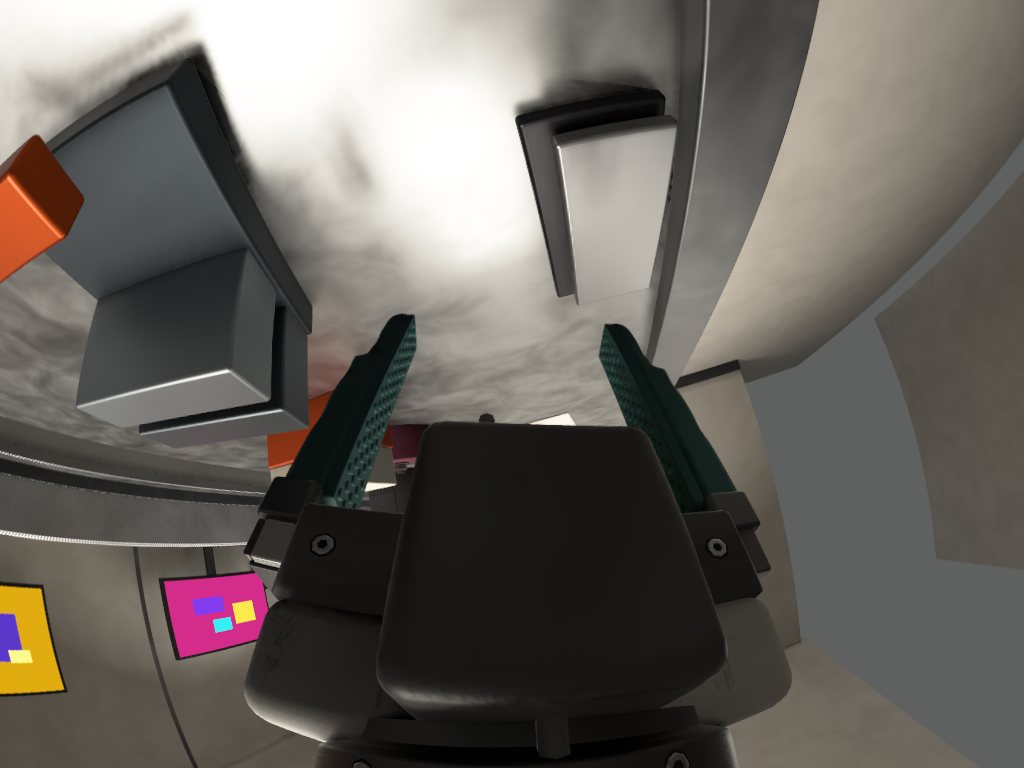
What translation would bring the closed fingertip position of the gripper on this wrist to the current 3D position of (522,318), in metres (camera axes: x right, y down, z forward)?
(0.009, -0.027, 0.117)

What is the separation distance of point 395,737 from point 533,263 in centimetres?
22.3

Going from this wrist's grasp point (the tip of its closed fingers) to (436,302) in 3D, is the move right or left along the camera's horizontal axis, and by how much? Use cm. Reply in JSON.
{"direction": "left", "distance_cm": 4.6}

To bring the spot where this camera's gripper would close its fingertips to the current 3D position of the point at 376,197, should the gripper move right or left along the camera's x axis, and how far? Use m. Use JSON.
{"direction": "left", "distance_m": 0.057}

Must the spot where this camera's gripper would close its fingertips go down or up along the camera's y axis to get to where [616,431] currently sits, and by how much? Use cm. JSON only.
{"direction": "down", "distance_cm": 2.7}

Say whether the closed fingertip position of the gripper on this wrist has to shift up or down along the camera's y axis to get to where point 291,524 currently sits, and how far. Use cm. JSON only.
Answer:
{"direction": "down", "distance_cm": 4.9}

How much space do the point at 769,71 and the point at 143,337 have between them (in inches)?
10.22

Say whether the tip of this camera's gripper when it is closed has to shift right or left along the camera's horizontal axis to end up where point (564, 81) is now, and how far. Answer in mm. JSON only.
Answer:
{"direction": "right", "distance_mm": 20}

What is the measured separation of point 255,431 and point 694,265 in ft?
0.88

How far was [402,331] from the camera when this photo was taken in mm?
146

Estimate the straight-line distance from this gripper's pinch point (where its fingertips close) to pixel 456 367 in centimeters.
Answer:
18.5

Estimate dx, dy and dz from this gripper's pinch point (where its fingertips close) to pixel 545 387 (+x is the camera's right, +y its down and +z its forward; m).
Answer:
(0.041, 0.025, 0.293)

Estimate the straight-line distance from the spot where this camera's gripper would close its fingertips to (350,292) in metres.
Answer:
0.10

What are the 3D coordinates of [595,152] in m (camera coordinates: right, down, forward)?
(0.031, -0.086, 0.125)

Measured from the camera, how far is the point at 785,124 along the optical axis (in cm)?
11.2

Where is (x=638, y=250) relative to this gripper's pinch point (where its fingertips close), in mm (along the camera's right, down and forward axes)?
(68, -50, 25)

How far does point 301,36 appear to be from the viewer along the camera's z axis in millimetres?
71

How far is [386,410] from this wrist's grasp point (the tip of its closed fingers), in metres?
0.07

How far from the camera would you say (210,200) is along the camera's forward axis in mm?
97

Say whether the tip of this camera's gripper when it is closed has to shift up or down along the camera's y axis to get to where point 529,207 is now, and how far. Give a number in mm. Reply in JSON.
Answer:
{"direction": "up", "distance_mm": 64}
